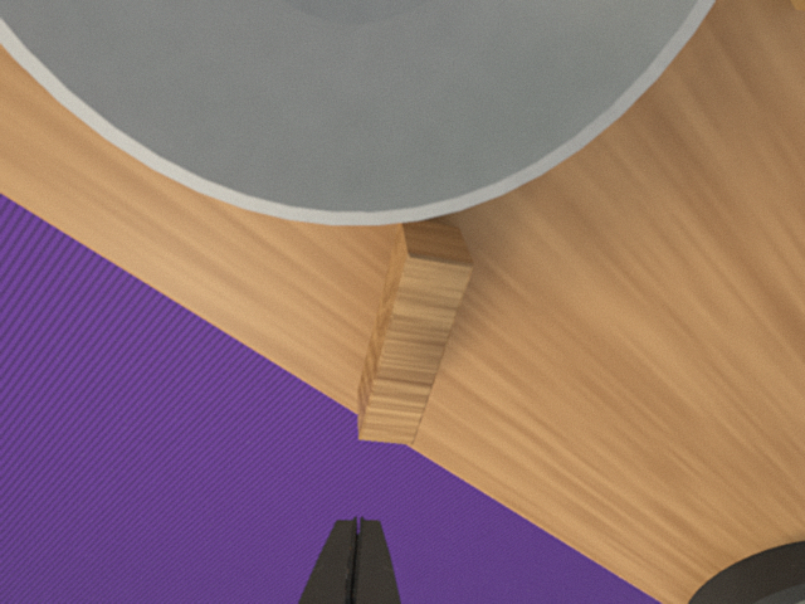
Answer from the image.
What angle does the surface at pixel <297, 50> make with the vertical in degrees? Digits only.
39
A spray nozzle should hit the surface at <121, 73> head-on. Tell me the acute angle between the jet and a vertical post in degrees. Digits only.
82
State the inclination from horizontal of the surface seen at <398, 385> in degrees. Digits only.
0
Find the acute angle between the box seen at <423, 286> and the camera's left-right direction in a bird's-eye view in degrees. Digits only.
77
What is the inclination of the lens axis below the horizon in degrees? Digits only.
57
